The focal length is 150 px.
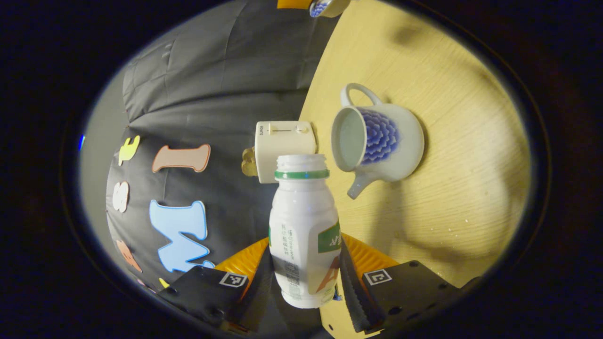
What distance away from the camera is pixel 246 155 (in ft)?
1.393

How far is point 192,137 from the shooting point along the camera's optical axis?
21.55 inches

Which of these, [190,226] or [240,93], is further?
[240,93]

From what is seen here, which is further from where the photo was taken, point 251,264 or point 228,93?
point 228,93

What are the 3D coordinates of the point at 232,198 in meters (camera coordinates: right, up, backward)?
(-0.246, -0.109, -0.494)

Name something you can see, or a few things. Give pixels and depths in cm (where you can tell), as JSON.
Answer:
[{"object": "white teapot", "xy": [377, 141], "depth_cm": 10.0}, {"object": "lid", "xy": [324, 6]}, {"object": "white water bottle", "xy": [303, 230]}]

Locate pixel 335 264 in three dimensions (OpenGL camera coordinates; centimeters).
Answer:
(2.7, -8.5, -9.8)

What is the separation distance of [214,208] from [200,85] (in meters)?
0.632

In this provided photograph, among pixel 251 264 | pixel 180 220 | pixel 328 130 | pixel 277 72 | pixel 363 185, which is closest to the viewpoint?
pixel 251 264

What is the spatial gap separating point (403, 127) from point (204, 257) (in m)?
0.645

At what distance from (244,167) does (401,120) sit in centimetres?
43.8

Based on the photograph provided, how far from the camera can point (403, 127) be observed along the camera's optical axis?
101 millimetres

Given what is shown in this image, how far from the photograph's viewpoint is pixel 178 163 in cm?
48.8

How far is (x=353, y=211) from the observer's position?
9.59 inches

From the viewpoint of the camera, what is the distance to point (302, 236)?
0.089 metres

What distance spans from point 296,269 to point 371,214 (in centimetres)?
14.8

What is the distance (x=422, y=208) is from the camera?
109 millimetres

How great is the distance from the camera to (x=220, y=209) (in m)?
0.467
